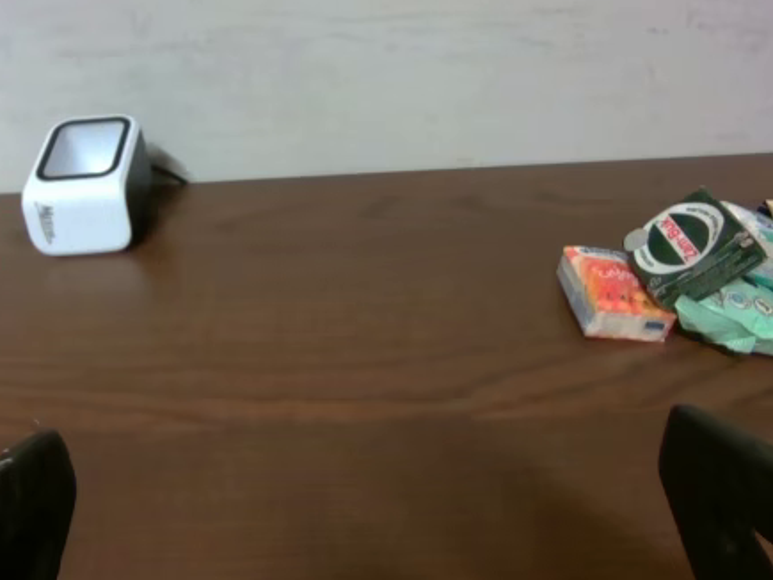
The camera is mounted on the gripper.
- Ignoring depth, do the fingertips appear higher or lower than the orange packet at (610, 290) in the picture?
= lower
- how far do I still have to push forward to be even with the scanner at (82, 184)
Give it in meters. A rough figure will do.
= 0.38
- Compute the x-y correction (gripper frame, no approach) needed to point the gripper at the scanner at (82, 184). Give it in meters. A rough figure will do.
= left 0.22, then down 0.07
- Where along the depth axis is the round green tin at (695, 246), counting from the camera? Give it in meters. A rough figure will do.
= 0.34
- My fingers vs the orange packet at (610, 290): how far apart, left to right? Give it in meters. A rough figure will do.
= right 0.16
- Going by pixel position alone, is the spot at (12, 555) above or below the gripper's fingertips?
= below
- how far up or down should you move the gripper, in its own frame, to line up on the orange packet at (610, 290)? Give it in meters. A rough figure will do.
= down 0.10
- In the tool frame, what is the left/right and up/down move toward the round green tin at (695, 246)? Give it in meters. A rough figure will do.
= right 0.20, then down 0.06
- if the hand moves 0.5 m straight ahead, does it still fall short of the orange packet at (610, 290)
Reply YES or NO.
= NO
